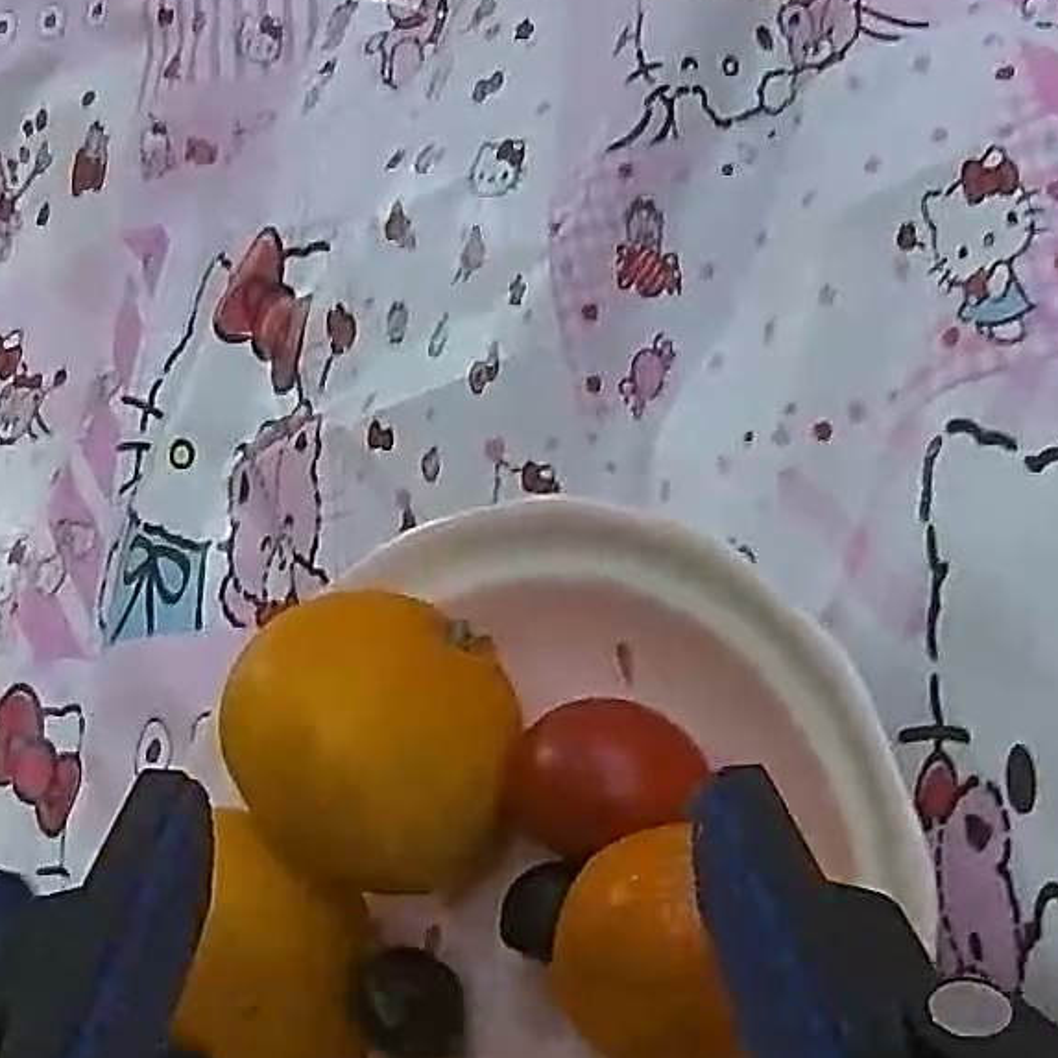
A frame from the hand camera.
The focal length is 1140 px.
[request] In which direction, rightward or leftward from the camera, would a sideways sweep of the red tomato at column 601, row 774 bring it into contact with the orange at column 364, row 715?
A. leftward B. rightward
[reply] A.
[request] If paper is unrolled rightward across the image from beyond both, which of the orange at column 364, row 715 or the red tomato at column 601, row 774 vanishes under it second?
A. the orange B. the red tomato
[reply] B.
